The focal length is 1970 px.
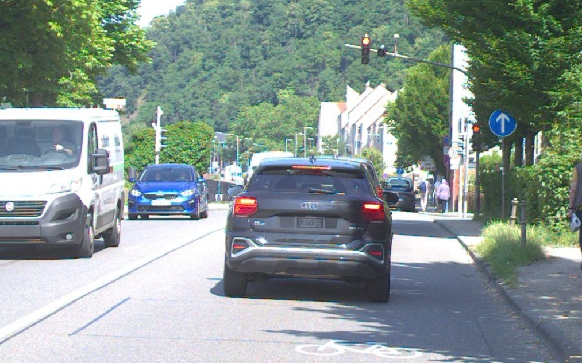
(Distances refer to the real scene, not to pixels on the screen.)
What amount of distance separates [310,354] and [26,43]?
51.2 m

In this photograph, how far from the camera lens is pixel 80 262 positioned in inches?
995

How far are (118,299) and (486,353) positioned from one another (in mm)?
5037

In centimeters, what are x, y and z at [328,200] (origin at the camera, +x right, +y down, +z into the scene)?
(38, 19, 2013)

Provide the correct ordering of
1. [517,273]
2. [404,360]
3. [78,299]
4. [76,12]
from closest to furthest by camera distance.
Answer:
[404,360]
[78,299]
[517,273]
[76,12]

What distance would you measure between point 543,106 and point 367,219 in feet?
59.5

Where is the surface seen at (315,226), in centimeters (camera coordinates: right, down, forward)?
(25, 45, 2015)

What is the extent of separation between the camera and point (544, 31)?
121ft

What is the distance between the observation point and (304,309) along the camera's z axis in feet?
61.8

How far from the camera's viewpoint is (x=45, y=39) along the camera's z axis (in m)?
70.2

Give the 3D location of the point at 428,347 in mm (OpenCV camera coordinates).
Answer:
(1090, 1310, 15545)

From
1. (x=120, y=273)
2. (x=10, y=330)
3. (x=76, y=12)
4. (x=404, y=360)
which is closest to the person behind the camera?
(x=404, y=360)

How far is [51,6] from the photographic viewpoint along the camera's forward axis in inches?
2528

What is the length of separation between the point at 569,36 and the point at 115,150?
11628mm

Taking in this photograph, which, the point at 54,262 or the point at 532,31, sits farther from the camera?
the point at 532,31

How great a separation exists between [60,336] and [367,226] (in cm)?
548

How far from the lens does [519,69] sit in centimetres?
3744

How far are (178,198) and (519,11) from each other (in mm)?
14617

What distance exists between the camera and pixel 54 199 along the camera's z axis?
27.5 metres

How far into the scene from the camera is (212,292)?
20.7m

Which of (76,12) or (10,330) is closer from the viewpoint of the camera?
(10,330)

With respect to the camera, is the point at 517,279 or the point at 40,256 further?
the point at 40,256

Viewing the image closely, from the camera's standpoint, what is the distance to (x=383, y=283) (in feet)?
67.8
